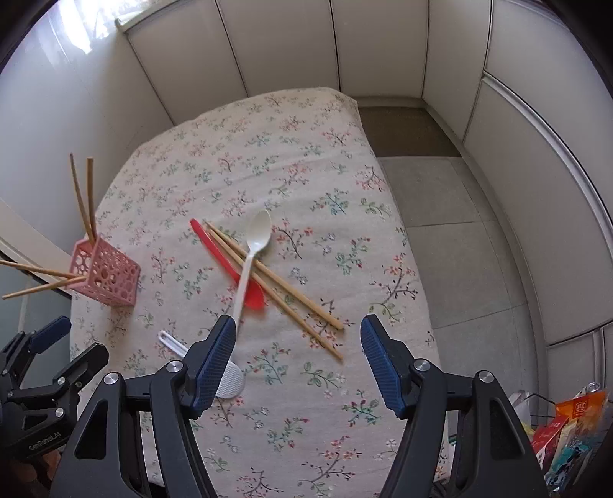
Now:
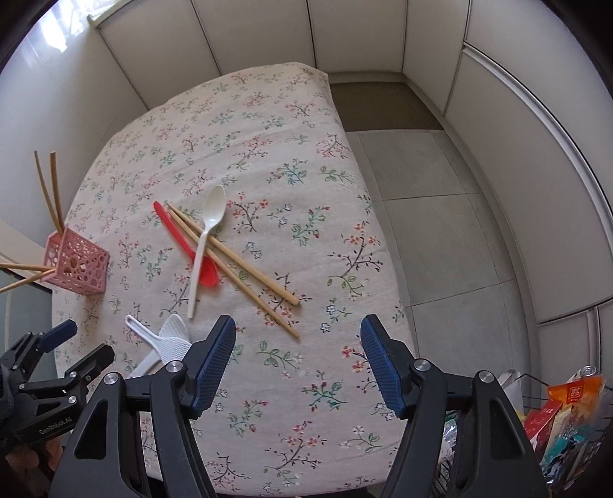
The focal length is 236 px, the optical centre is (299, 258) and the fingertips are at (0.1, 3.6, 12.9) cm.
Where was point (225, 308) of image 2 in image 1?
[270, 331]
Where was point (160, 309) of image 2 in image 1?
[199, 327]
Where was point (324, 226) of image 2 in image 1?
[366, 256]
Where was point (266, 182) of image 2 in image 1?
[310, 210]
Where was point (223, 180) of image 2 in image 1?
[265, 204]
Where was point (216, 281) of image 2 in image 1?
[262, 304]
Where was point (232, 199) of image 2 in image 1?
[276, 224]
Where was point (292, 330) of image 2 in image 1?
[336, 352]
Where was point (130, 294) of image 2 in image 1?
[164, 310]
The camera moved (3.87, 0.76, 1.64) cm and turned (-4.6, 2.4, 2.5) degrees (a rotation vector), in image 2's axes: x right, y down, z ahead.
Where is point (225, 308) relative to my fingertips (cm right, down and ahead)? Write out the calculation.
Match in image 1: (270, 331)
Lens distortion: too large to triangulate
Estimated depth ≈ 23.6 cm
Right of the camera ≈ -7.9 cm
Down from the camera ≈ 5.2 cm
Offset = (right, down, depth) − fingertips = (-7.9, 5.2, 23.6) − (0.1, 3.6, 12.9) = (-8.0, 1.6, 10.7) cm
Between the fingers? no
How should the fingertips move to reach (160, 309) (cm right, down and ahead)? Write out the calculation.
Match in image 1: (199, 327)
Lens distortion: too large to triangulate
Estimated depth ≈ 24.6 cm
Right of the camera ≈ -16.9 cm
Down from the camera ≈ 6.2 cm
Offset = (right, down, depth) − fingertips = (-16.9, 6.2, 24.6) − (0.1, 3.6, 12.9) = (-17.0, 2.6, 11.7) cm
Between the fingers? no
